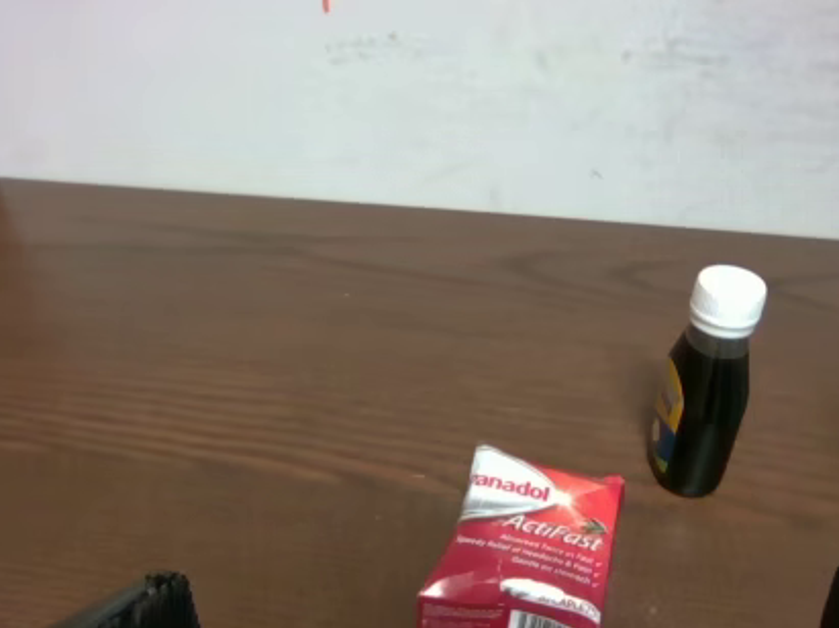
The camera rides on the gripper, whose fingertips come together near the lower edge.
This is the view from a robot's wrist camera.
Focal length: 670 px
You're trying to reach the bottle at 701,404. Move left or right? Right.
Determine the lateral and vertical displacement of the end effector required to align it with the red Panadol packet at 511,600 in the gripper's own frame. Right: 0.7cm; down: 11.0cm.
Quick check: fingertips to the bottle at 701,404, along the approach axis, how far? 18.6cm.
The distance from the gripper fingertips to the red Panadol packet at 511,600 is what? 15.5cm.
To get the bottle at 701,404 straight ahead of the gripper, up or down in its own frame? Down.
